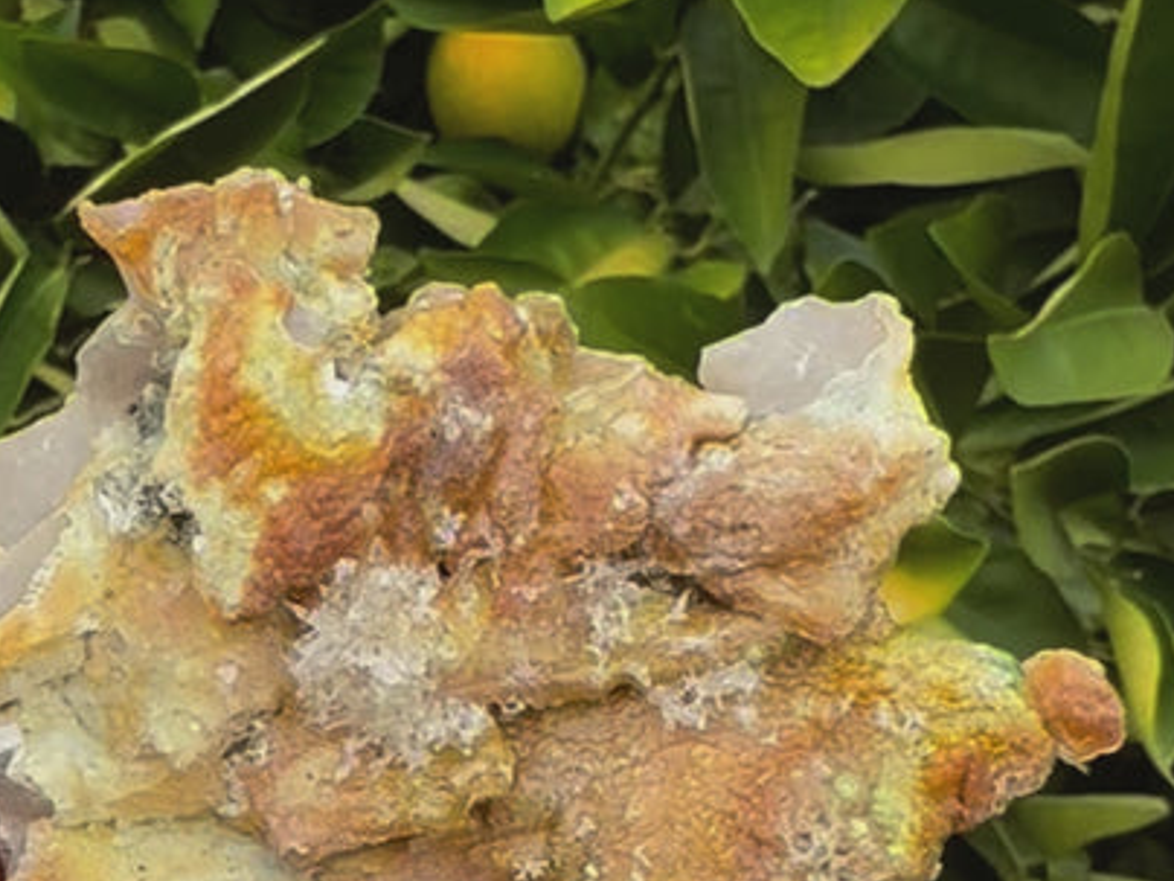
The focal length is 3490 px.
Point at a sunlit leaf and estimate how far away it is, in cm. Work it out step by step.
Location: (942, 158)
Opposite edges: (800, 167), (1082, 149)
Span in pixels = √((1082 - 800)² + (167 - 149)²) = 283 px
Actual span ≈ 8.9 cm
Distance = focal length × actual span / span in pixels = 3490 × 8.9 / 283 = 109.8 cm
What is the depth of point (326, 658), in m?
0.796
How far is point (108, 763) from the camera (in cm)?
81.1
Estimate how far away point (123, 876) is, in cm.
81.6
